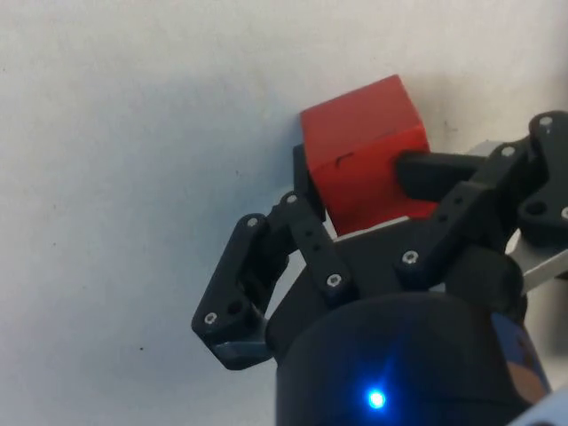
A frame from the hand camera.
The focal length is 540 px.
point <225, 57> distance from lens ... 24.5 cm.
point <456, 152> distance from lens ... 28.0 cm.
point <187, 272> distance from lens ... 32.5 cm.
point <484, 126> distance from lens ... 27.1 cm.
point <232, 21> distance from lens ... 23.5 cm.
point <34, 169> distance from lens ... 27.7 cm.
